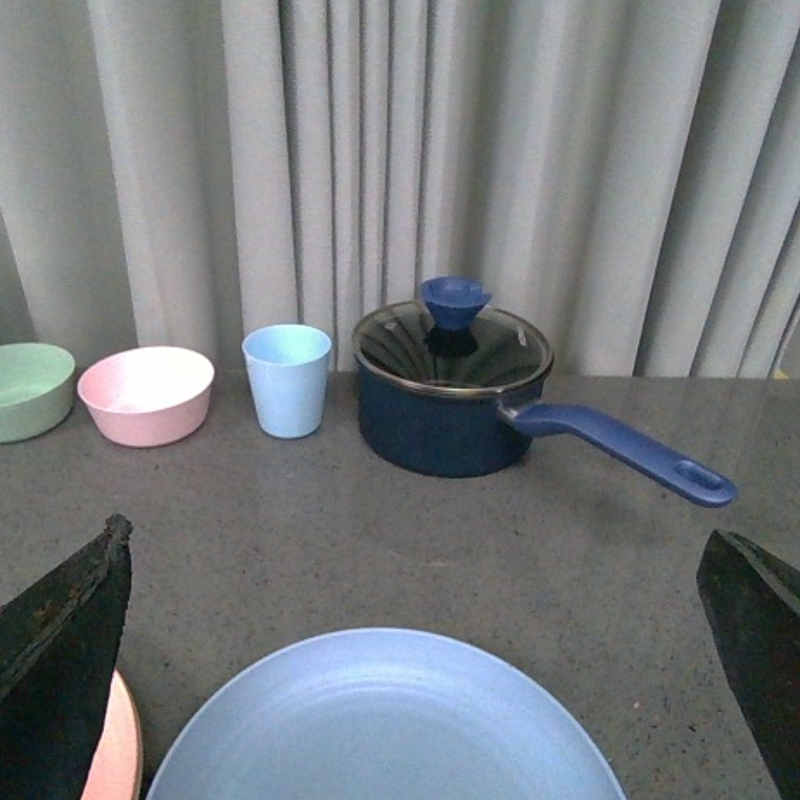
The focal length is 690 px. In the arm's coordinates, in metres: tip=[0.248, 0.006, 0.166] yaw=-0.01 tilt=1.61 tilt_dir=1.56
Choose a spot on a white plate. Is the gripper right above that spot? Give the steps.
White plate: at (358, 714)
Where the gripper would land: below the image
Offset right in the image ~ -0.012 m
Offset up in the image ~ 0.170 m
Image right, in the arm's axes = (cos(yaw), sin(yaw)) = (cos(-0.01), sin(-0.01)) = (1.000, -0.010)
Image up, in the arm's axes = (-sin(yaw), cos(yaw)) = (0.010, 1.000)
Move = offset right * image right + offset up * image up = -0.012 * (1.000, -0.010) + 0.170 * (0.010, 1.000) = (-0.010, 0.170) m
Target = tip + move = (0.248, 0.006) + (-0.010, 0.170) = (0.238, 0.176) m
Length of the move = sqrt((-0.010)**2 + 0.170**2) = 0.170 m
Lined up (within 0.02 m)? 0.170 >= 0.02, so no
